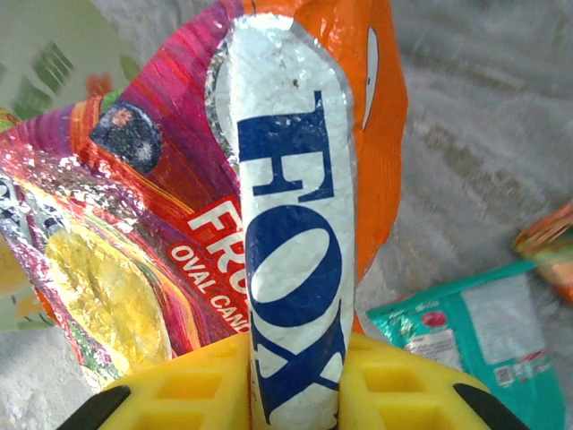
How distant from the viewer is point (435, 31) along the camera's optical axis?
1.197 ft

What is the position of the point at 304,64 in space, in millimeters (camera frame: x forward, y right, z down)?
(58, 3, -25)

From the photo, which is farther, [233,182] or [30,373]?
[30,373]

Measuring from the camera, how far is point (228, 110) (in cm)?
6.6

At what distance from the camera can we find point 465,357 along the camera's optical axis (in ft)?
0.836

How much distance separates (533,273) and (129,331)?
32.4 cm

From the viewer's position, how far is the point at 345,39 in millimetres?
61

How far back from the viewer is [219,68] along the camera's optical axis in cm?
6.4

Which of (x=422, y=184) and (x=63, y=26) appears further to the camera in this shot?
(x=422, y=184)

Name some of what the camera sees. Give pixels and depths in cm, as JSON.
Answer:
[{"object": "Fox packet", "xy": [291, 179], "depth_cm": 5.9}]

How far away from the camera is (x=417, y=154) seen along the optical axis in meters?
0.336

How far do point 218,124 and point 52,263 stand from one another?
2.82 inches

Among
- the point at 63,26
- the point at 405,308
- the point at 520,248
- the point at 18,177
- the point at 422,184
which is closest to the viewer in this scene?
the point at 18,177

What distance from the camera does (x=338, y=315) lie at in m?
0.065

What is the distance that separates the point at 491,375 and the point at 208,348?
10.10 inches

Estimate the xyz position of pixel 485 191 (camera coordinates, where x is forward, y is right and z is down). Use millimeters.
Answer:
(320, 183, -22)

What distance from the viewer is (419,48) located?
362 mm

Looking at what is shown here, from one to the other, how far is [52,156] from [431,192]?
1.026 ft
